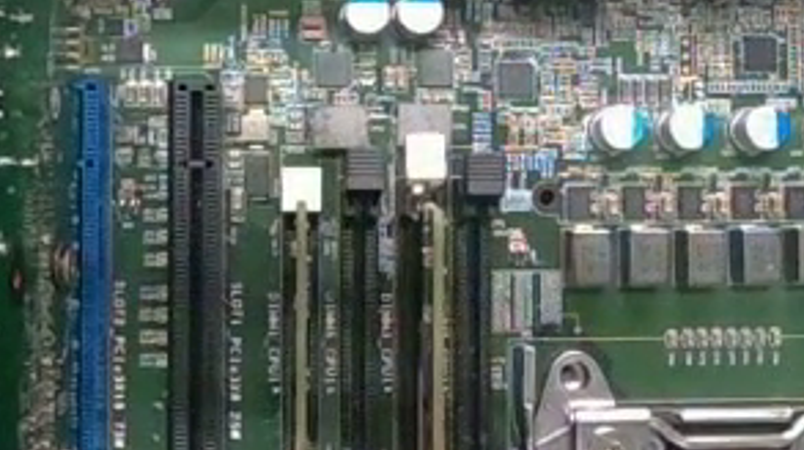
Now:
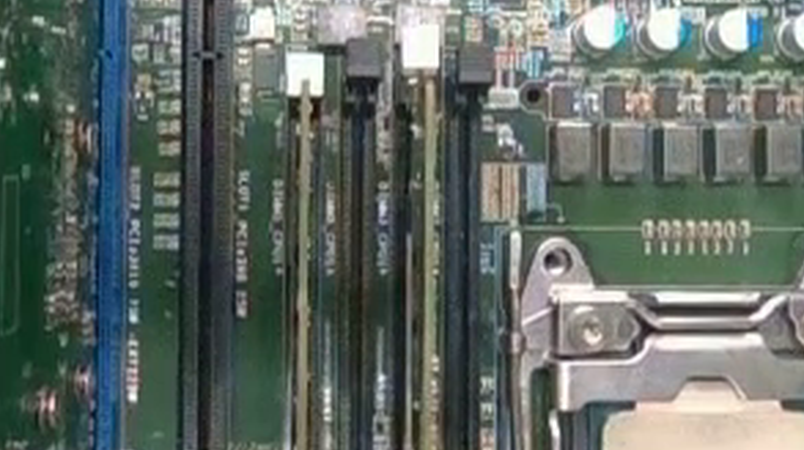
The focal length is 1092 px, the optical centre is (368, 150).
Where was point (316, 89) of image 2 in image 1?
[314, 203]
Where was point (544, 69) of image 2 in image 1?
[559, 169]
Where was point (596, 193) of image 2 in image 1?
[616, 301]
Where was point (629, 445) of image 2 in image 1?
out of view
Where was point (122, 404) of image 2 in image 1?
out of view
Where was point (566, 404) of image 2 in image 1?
out of view
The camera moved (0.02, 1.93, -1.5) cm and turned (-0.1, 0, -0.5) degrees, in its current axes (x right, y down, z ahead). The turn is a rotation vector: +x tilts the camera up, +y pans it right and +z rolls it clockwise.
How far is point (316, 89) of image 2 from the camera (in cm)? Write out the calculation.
Match in image 1: (314, 203)
Lens distortion: small
Corrected for the turn = (314, 203) rotated by (0.1, 0, 0.5) degrees = (314, 201)
Parallax in y = 201 - 89 = 112 px
Pixels from centre = 201 - 150 = 51 px
Depth = (focal length * move down - pixels from centre * move ahead) / parallax = (1092 * 1.93 - 51 * (-1.5)) / 112 = (2107.56 - (-76.5)) / 112 = 2184.06 / 112 = 19.5 cm
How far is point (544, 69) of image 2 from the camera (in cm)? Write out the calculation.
Match in image 1: (559, 169)
Lens distortion: small
Corrected for the turn = (559, 169) rotated by (0.1, 0, 0.5) degrees = (559, 169)
Parallax in y = 169 - 69 = 100 px
Pixels from centre = 169 - 150 = 19 px
Depth = (focal length * move down - pixels from centre * move ahead) / parallax = (1092 * 1.93 - 19 * (-1.5)) / 100 = (2107.56 - (-28.5)) / 100 = 2136.06 / 100 = 21.4 cm
